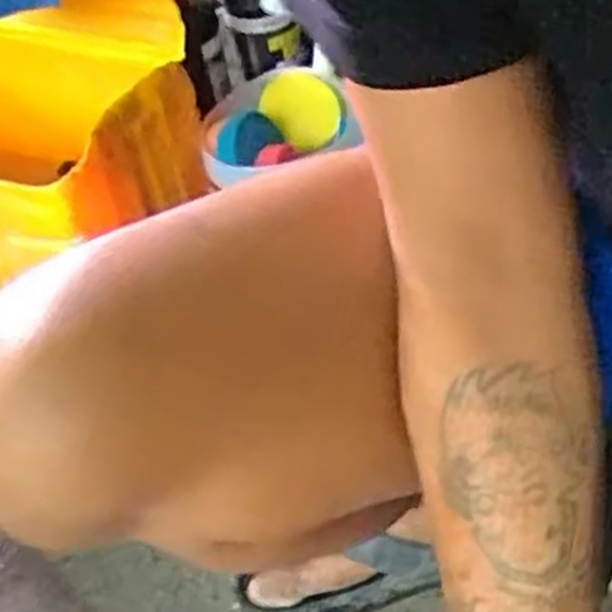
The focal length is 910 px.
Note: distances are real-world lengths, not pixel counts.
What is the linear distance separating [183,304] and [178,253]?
23mm

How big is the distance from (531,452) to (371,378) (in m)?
0.069

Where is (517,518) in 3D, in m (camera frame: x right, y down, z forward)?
(0.079, 0.079, 0.334)

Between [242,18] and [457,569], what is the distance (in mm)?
700

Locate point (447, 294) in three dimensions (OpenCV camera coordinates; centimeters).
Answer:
(5.3, -0.4, 34.0)

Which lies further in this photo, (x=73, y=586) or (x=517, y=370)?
(x=73, y=586)

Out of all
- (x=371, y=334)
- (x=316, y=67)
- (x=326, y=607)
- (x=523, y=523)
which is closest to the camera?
(x=523, y=523)

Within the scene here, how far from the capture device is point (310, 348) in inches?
14.04

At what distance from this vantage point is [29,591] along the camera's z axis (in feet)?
2.379

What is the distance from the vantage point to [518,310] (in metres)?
0.341

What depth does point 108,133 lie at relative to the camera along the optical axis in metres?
0.721

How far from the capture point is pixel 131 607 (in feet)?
2.329

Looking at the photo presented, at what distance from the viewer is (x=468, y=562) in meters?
0.344

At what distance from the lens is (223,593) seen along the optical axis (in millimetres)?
708

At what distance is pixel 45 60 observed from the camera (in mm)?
955

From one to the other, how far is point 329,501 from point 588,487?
10.0cm

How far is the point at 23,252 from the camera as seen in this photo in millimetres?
713

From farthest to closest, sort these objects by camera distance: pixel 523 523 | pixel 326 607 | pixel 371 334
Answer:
1. pixel 326 607
2. pixel 371 334
3. pixel 523 523

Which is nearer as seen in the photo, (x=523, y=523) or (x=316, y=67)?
(x=523, y=523)

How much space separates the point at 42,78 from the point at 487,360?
0.750 m

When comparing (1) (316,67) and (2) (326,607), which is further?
(1) (316,67)

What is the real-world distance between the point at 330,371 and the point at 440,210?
7.7 cm

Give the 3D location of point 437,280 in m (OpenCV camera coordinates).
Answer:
(0.050, -0.010, 0.342)
